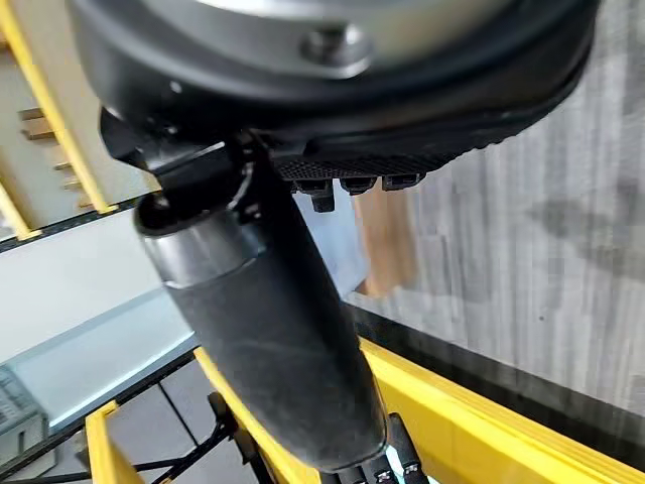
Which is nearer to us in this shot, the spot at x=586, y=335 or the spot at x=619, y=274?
The spot at x=619, y=274.

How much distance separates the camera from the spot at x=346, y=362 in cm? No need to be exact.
7 cm.

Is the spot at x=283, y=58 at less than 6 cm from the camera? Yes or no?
Yes.

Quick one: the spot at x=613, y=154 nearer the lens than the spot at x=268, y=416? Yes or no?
No.

